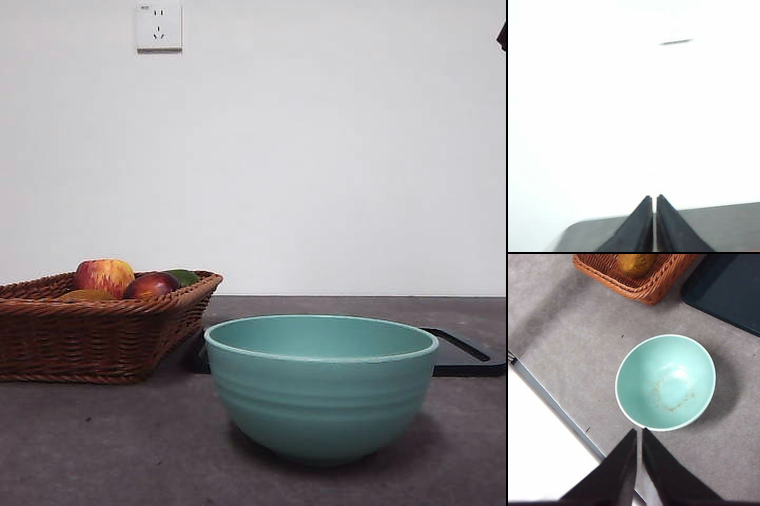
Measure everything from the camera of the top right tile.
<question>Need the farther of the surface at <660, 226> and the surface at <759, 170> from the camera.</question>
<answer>surface at <759, 170></answer>
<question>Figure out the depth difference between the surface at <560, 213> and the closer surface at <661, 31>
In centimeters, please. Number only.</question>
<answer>11.9</answer>
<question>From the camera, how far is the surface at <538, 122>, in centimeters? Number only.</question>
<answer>75.7</answer>
